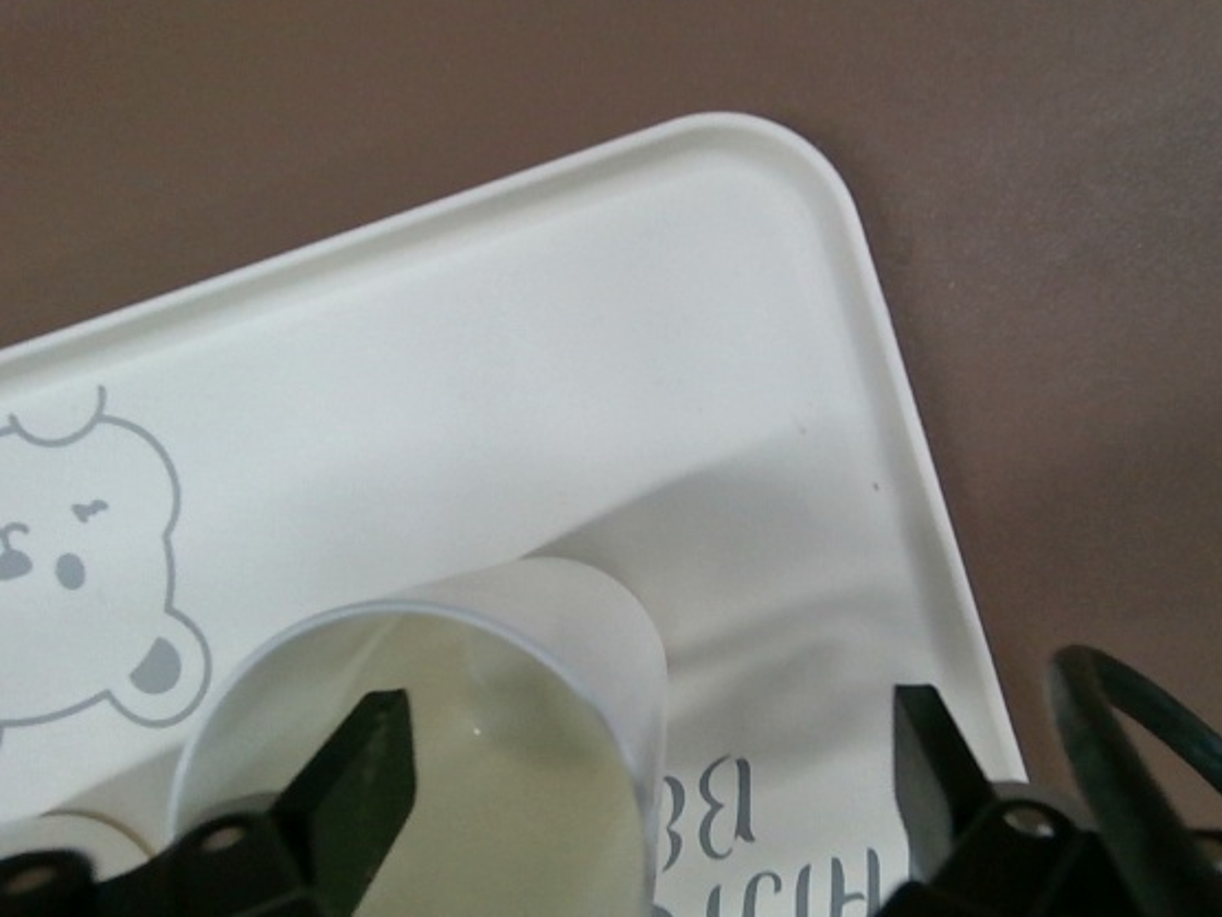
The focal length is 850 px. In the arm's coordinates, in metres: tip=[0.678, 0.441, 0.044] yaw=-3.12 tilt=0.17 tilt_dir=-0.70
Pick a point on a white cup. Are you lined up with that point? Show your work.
White cup: at (538, 841)
Going straight down, the gripper lands at: (651, 703)
Error right in the picture ≈ -0.029 m
Error up in the picture ≈ -0.037 m
Picture right, in the arm's axes = (cos(yaw), sin(yaw)) = (cos(-3.12), sin(-3.12)) = (-1.000, -0.022)
Picture up, in the arm's axes = (-sin(yaw), cos(yaw)) = (0.022, -1.000)
Move = error right × picture right + error up × picture up = -0.029 × (-1.000, -0.022) + (-0.037) × (0.022, -1.000) = (0.028, 0.038) m
Target = tip + move = (0.678, 0.441) + (0.028, 0.038) = (0.706, 0.479) m
Length of the move = √(0.028² + 0.038²) = 0.047 m
Lined up (within 0.02 m)? 0.047 ≥ 0.02, so no
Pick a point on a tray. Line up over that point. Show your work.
Tray: at (617, 358)
Going straight down, the gripper lands at: (651, 703)
Error right in the picture ≈ -0.016 m
Error up in the picture ≈ 0.068 m
Picture right, in the arm's axes = (cos(yaw), sin(yaw)) = (cos(-3.12), sin(-3.12)) = (-1.000, -0.022)
Picture up, in the arm's axes = (-sin(yaw), cos(yaw)) = (0.022, -1.000)
Move = error right × picture right + error up × picture up = -0.016 × (-1.000, -0.022) + 0.068 × (0.022, -1.000) = (0.017, -0.068) m
Target = tip + move = (0.678, 0.441) + (0.017, -0.068) = (0.695, 0.373) m
Length of the move = √(0.017² + (-0.068)²) = 0.070 m
Lined up before moving (within 0.02 m)? 0.070 ≥ 0.02, so no
